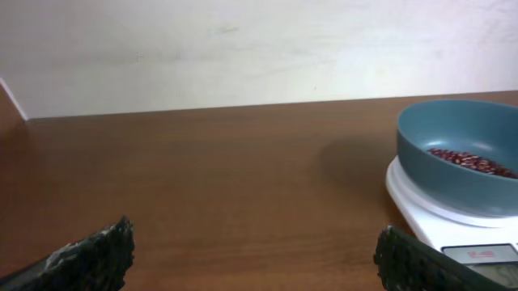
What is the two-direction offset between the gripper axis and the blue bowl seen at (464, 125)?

Right 10.7 in, then down 2.2 in

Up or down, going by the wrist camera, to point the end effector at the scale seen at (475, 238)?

down

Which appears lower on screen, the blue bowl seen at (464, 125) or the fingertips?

The fingertips

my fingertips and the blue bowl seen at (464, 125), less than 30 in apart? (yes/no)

Yes

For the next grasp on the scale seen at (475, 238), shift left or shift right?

right

